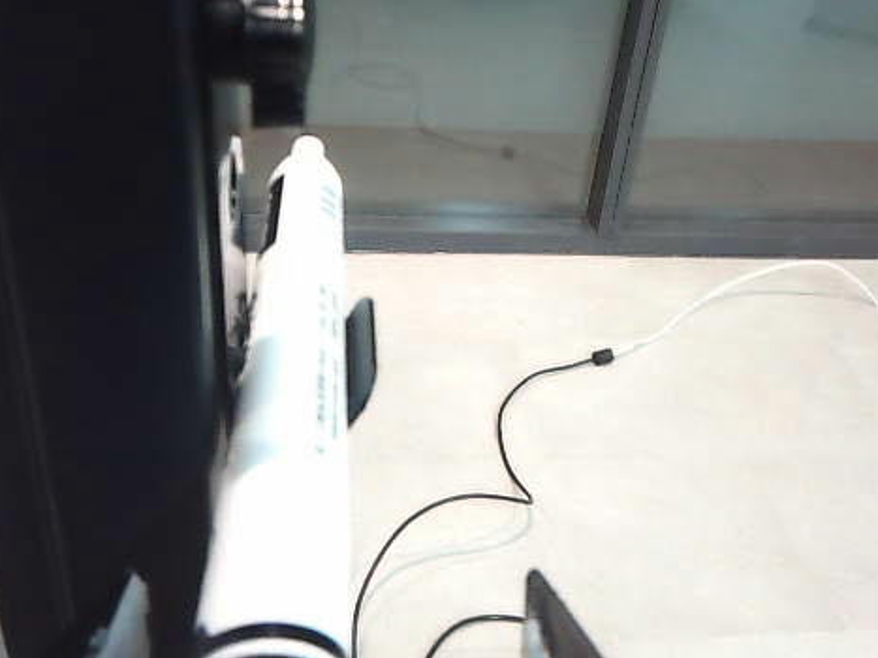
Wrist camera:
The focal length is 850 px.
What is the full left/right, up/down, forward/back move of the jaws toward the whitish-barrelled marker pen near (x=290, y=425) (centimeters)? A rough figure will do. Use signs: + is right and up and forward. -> -1, 1, 2
